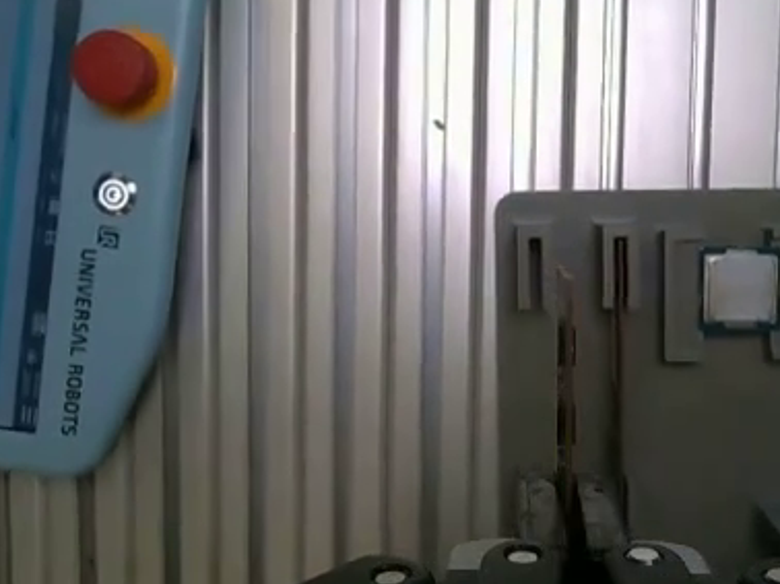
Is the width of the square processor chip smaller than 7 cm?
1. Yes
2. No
1
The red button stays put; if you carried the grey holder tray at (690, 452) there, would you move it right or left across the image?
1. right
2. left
2
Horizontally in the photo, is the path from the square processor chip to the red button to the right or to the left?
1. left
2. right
1
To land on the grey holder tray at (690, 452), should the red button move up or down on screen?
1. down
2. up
1
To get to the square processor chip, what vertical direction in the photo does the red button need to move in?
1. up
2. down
2
